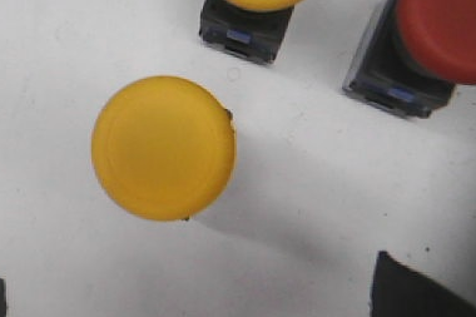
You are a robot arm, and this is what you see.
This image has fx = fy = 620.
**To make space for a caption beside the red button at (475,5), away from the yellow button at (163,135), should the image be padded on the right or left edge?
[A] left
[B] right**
[B]

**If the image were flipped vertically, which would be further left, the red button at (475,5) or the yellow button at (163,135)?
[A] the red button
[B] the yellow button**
[B]

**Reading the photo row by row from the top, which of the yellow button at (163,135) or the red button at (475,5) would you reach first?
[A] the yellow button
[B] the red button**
[B]

